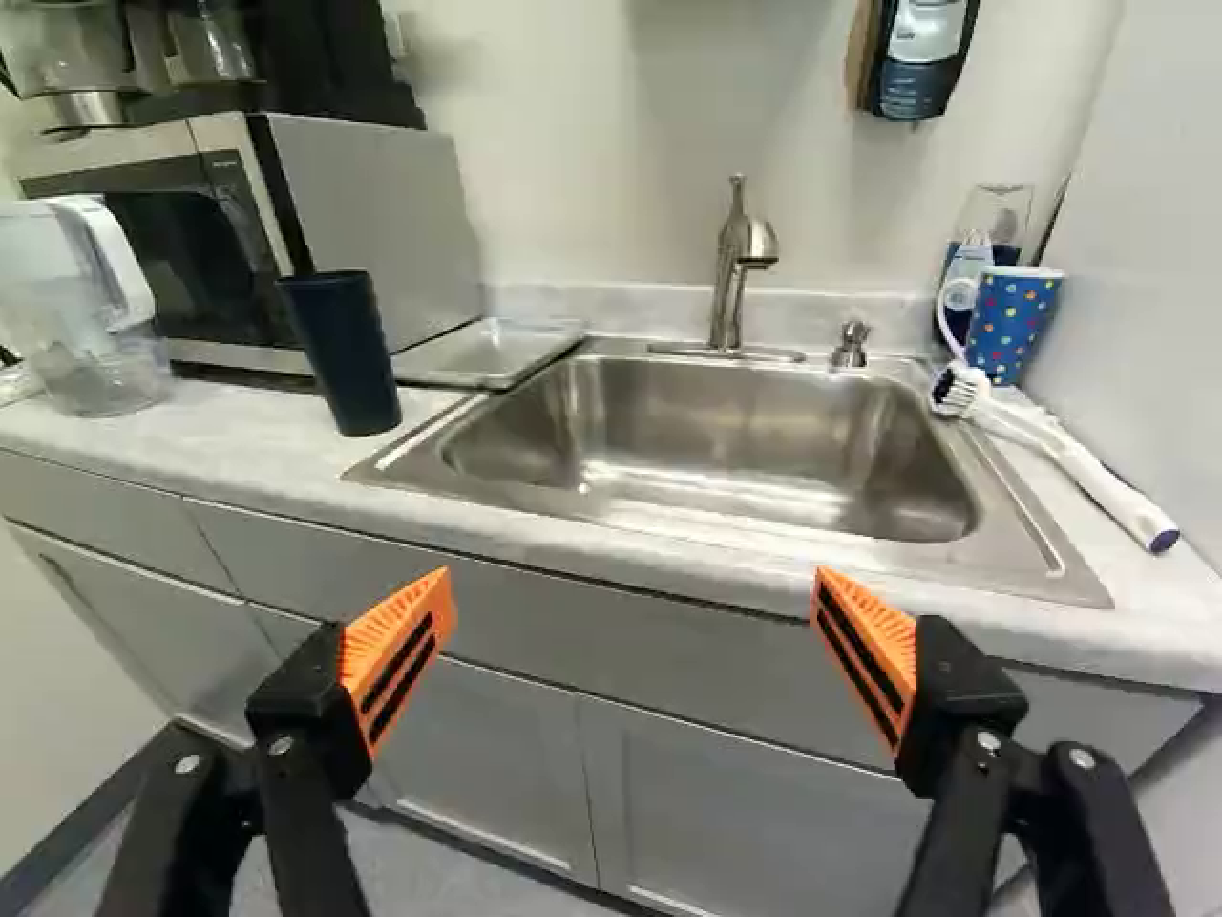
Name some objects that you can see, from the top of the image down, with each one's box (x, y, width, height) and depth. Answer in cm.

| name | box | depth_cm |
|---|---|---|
| soap dispenser | [846, 0, 134, 122] | 53.6 |
| silver microwave | [10, 113, 473, 261] | 54.7 |
| metal faucet | [651, 174, 153, 187] | 50.8 |
| blue polka dot cup | [964, 266, 100, 120] | 55.7 |
| dark blue cup | [277, 271, 124, 166] | 45.5 |
| stainless steel sink | [348, 340, 761, 266] | 73.9 |
| white dish brush | [928, 361, 252, 193] | 50.3 |
| gray cabinet | [13, 525, 264, 218] | 73.4 |
| gray cabinet | [378, 657, 220, 228] | 61.7 |
| gray cabinet | [580, 699, 348, 218] | 54.4 |

